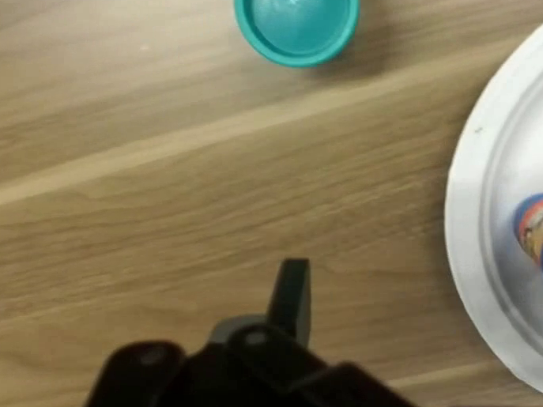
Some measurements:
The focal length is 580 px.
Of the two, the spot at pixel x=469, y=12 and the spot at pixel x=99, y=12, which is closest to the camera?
the spot at pixel x=469, y=12

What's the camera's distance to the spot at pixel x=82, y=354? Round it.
36 centimetres

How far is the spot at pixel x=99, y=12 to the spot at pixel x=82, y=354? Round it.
19 centimetres

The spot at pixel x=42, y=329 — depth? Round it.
36 centimetres

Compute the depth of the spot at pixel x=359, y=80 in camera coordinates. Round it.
29 centimetres

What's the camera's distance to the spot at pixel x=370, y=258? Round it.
31 centimetres

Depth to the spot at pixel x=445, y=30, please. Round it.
27 centimetres

